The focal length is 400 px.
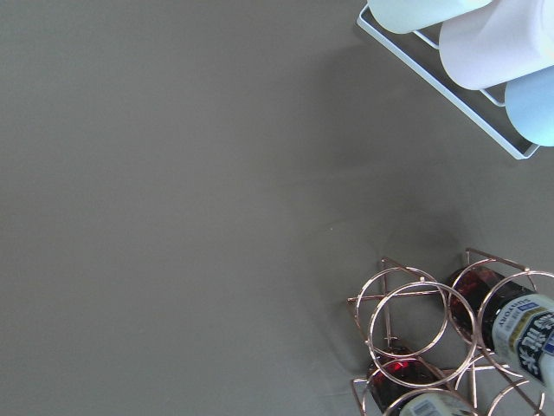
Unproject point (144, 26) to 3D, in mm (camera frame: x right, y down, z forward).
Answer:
(-134, -187, 408)

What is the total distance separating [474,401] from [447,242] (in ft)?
0.572

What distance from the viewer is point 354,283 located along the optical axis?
42.5 cm

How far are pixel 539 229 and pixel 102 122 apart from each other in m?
0.468

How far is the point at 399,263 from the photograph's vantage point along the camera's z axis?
0.424 meters

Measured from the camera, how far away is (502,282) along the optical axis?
1.156 feet

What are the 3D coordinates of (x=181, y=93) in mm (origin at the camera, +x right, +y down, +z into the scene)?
(-98, -120, 412)

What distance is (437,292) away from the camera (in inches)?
16.70

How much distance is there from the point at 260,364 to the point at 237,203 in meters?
0.173

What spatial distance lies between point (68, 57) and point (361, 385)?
45.8 centimetres

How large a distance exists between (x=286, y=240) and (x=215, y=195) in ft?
0.288

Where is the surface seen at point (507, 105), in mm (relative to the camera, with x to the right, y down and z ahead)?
(193, -88, 337)

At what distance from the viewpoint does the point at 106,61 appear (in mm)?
410

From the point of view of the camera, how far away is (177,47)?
41.0 centimetres

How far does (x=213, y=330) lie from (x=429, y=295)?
232 millimetres

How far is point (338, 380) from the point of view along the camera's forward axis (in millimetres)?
431

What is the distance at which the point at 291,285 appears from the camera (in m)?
0.425

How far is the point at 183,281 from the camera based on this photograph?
0.424 m
